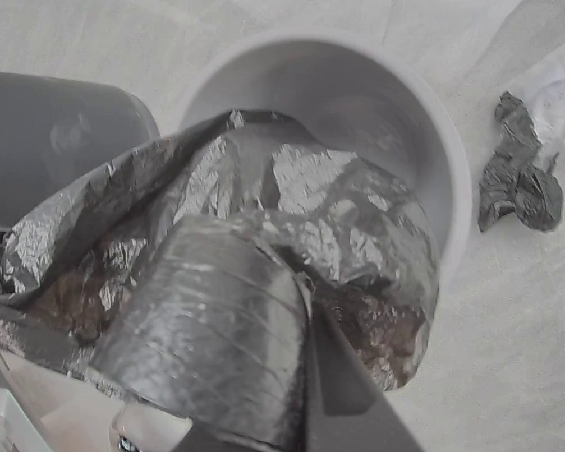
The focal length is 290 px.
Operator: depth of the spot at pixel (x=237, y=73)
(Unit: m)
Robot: ~0.198 m
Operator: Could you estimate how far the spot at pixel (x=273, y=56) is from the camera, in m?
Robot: ~0.184 m
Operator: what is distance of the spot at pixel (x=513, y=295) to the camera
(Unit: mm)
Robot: ~356 mm
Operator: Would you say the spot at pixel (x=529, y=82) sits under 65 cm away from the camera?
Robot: Yes
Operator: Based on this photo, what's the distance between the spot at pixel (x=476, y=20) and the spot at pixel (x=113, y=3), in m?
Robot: ~0.783 m
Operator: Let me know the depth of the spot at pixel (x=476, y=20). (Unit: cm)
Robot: ~26.9 cm
